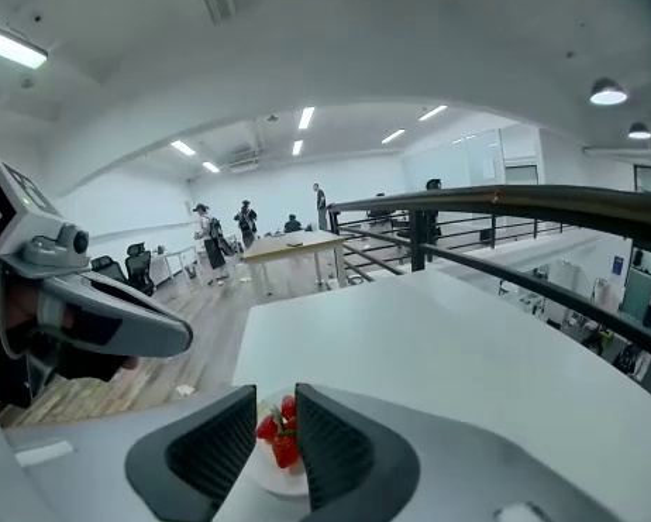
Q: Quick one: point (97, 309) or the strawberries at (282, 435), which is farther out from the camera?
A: strawberries at (282, 435)
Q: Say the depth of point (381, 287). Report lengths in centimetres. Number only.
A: 62.3
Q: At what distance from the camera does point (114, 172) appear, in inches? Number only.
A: 108.1
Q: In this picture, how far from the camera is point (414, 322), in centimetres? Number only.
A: 43.3
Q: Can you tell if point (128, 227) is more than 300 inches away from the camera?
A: no
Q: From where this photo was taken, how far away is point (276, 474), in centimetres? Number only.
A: 15.8
